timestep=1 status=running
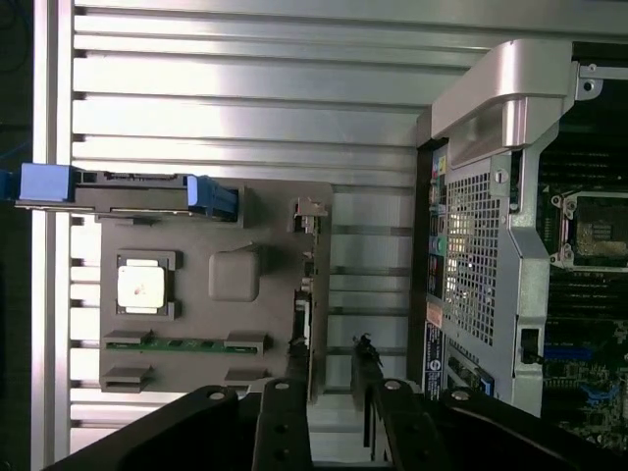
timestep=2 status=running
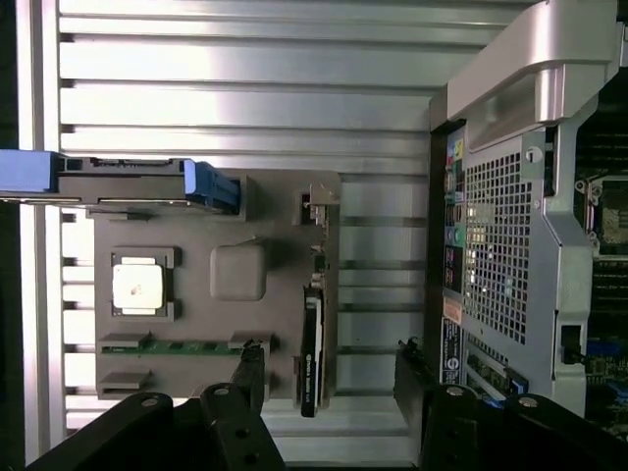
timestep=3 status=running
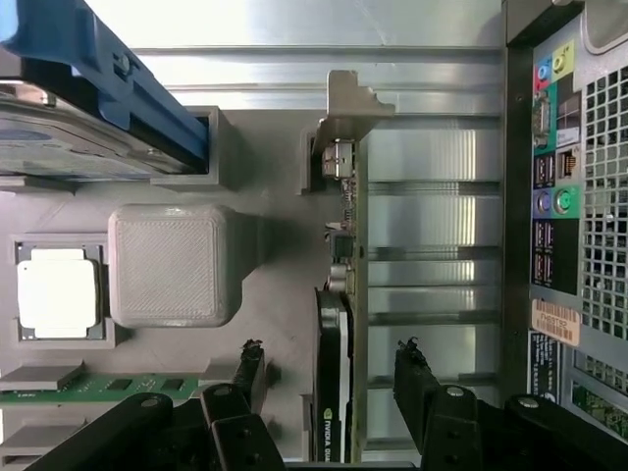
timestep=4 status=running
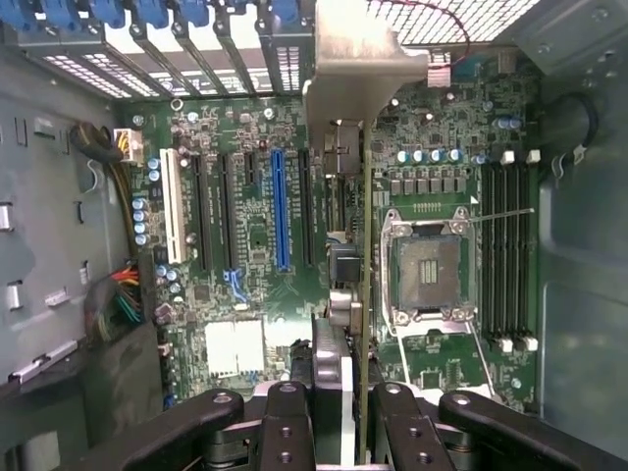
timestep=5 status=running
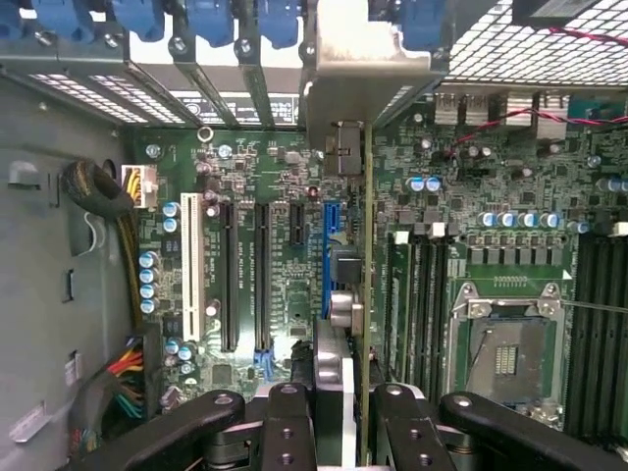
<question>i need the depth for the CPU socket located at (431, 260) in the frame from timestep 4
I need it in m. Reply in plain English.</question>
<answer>0.309 meters.</answer>
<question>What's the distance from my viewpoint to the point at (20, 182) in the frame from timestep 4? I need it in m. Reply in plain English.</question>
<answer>About 0.194 meters from the camera.</answer>
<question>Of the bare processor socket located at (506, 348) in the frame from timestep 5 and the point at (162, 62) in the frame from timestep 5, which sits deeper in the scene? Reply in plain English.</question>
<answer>The bare processor socket located at (506, 348) in the frame from timestep 5 is further away.</answer>
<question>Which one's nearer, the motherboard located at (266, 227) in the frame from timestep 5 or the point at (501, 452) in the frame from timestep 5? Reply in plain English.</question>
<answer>The point at (501, 452) in the frame from timestep 5 is the nearer one.</answer>
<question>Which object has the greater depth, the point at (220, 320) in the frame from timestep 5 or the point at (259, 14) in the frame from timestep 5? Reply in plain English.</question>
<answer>That would be the point at (220, 320) in the frame from timestep 5.</answer>
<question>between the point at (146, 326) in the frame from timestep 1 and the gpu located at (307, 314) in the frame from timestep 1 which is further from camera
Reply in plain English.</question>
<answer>I'd go with the point at (146, 326) in the frame from timestep 1.</answer>
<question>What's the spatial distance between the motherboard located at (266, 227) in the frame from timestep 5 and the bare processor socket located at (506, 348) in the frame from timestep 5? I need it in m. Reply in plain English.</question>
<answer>They're about 0.172 meters apart.</answer>
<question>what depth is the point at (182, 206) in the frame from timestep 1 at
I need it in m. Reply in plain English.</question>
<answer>Close to 0.218 meters.</answer>
